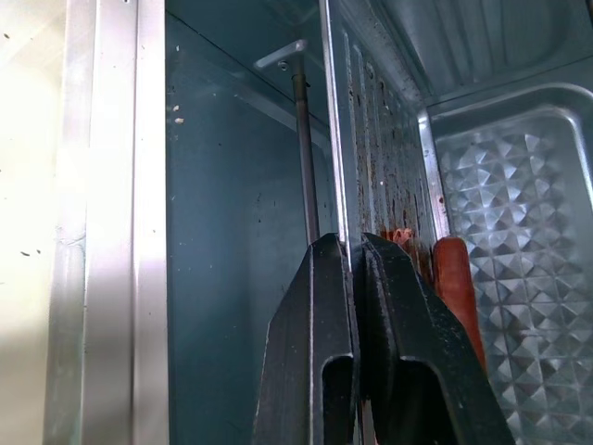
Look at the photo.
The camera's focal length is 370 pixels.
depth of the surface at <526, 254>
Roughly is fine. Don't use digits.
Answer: Two hundred nineteen millimetres.
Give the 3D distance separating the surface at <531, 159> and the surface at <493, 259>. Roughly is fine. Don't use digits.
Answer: Sixty-five millimetres.
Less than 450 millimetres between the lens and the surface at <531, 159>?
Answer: Yes.
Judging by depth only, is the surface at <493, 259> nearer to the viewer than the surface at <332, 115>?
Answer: No.
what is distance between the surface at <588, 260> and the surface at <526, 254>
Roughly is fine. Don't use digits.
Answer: Thirty-one millimetres.
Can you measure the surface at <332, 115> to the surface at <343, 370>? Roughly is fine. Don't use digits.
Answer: Sixty-five millimetres.
